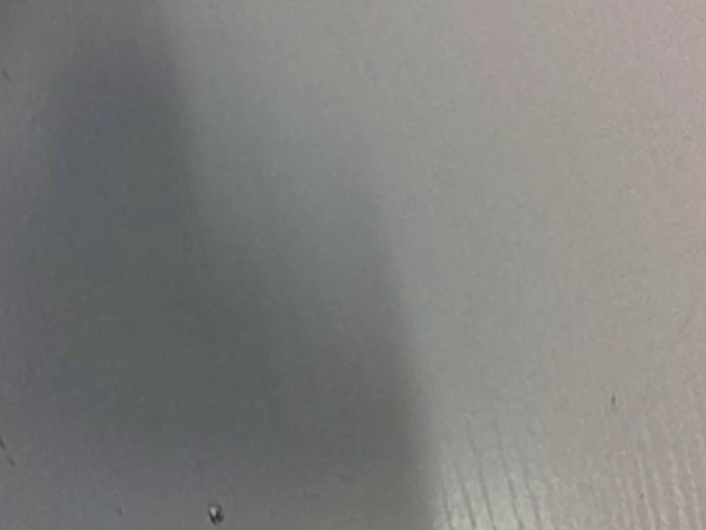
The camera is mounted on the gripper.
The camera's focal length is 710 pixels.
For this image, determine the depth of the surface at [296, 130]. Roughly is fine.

The scene depth at the surface at [296, 130] is 7 in.

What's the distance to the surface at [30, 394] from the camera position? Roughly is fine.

The depth of the surface at [30, 394] is 7 in.

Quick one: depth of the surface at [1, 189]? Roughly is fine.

Seen from the camera, the surface at [1, 189] lies at a depth of 7 in.

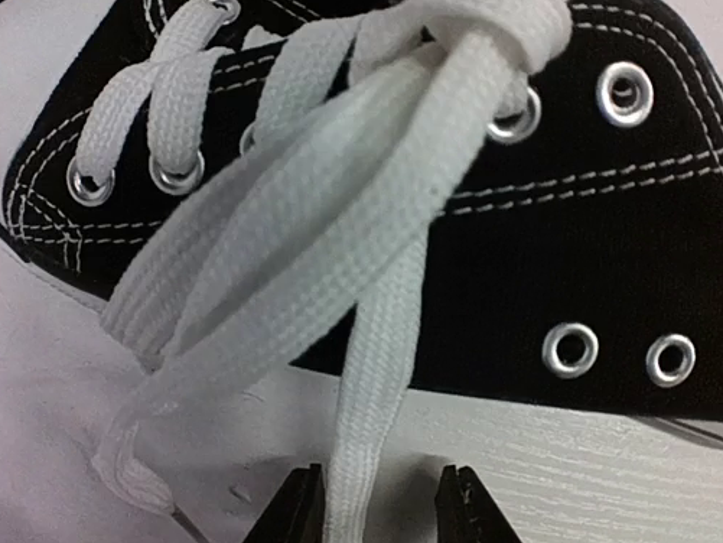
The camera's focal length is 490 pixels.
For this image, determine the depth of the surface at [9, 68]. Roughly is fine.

The scene depth at the surface at [9, 68] is 3 in.

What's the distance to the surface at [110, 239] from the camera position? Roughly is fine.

The depth of the surface at [110, 239] is 3 in.

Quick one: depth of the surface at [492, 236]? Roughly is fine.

Seen from the camera, the surface at [492, 236] lies at a depth of 3 in.

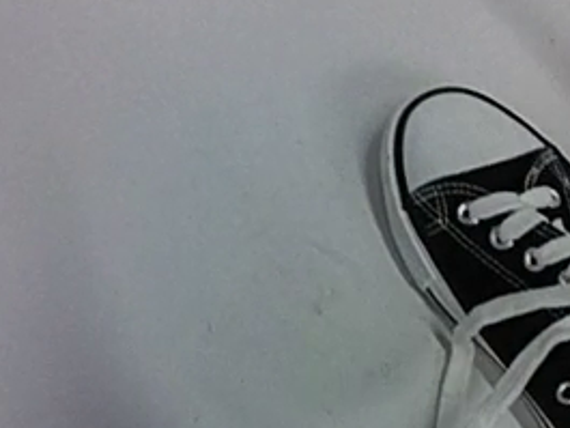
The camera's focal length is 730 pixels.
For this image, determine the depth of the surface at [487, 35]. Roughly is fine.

The scene depth at the surface at [487, 35] is 16 in.

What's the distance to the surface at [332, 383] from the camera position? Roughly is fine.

The depth of the surface at [332, 383] is 12 in.

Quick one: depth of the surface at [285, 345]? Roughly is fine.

Seen from the camera, the surface at [285, 345] lies at a depth of 12 in.

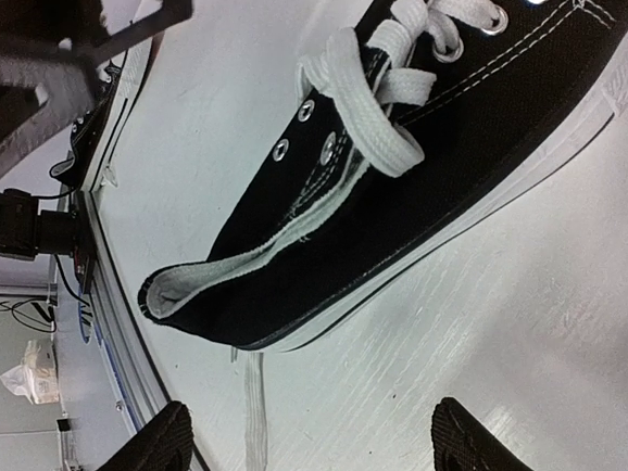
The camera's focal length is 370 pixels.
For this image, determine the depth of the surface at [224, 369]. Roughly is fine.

The scene depth at the surface at [224, 369] is 8 in.

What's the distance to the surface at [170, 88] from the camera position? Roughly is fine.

The depth of the surface at [170, 88] is 12 in.

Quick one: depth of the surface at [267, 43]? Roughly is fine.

Seen from the camera, the surface at [267, 43] lies at a depth of 8 in.

